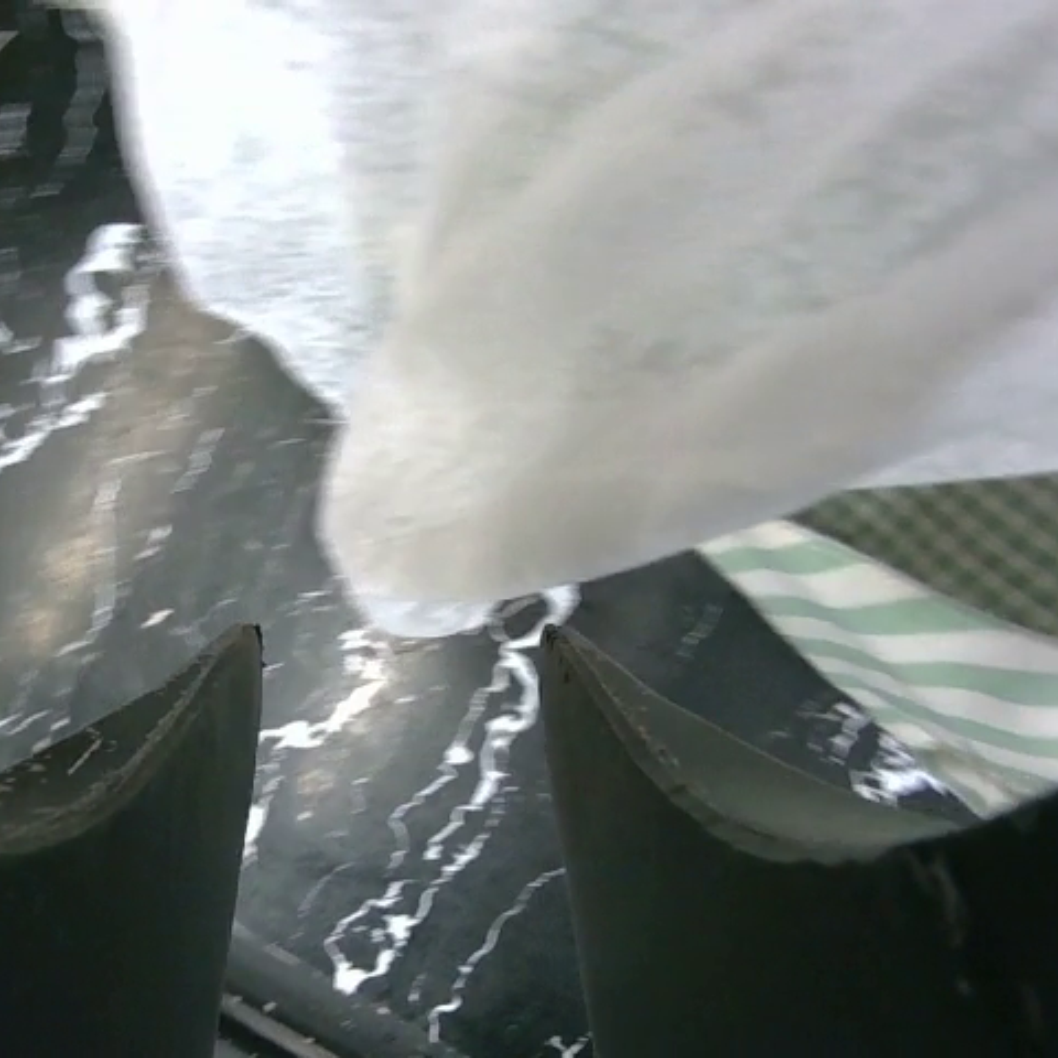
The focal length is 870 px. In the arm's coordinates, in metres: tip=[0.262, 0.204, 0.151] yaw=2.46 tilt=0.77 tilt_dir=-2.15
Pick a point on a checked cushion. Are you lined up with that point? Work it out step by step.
Checked cushion: pixel (999, 541)
Going straight down, the gripper lands at: (449, 551)
Gap right in the picture ~ 0.108 m
Gap up in the picture ~ 0.017 m
Picture right, in the arm's axes = (cos(yaw), sin(yaw)) = (cos(2.46), sin(2.46)) = (-0.777, 0.630)
Picture up, in the arm's axes = (-sin(yaw), cos(yaw)) = (-0.630, -0.777)
Move = gap right * picture right + gap up * picture up = 0.108 * (-0.777, 0.630) + 0.017 * (-0.630, -0.777) = (-0.095, 0.055) m
New position = tip + move = (0.262, 0.204) + (-0.095, 0.055) = (0.167, 0.259) m
Distance to move = sqrt((-0.095)**2 + 0.055**2) = 0.110 m
Lined up (within 0.02 m)? 0.110 >= 0.02, so no
